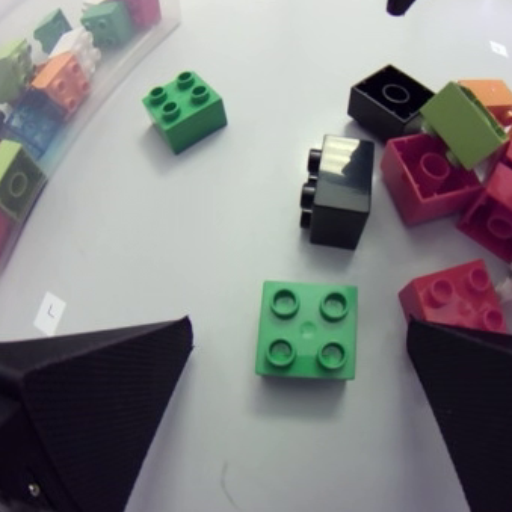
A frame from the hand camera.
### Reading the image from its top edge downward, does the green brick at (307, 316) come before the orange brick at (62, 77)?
no

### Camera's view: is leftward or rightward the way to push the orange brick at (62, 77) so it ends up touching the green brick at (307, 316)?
rightward

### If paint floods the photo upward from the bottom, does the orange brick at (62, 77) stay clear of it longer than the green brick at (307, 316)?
yes

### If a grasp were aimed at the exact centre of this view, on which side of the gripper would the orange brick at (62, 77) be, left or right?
left

